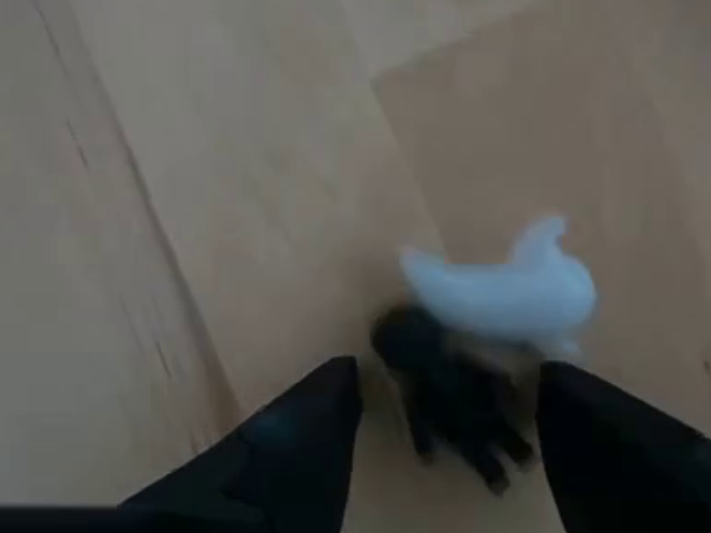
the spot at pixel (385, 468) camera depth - 9.5 cm
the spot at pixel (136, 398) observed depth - 9.8 cm
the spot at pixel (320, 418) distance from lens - 7.9 cm
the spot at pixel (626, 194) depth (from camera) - 9.5 cm
